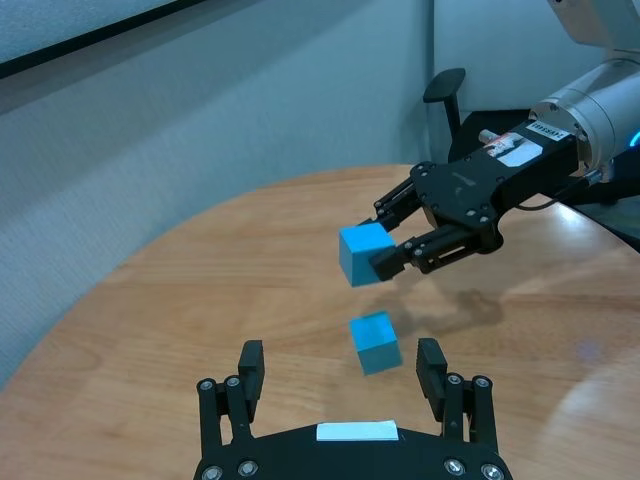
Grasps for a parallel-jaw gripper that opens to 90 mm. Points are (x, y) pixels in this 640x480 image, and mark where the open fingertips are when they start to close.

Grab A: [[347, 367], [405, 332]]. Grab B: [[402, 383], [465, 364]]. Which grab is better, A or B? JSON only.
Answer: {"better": "A", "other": "misses"}

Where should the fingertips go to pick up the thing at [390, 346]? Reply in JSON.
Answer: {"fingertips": [[344, 358], [410, 340]]}

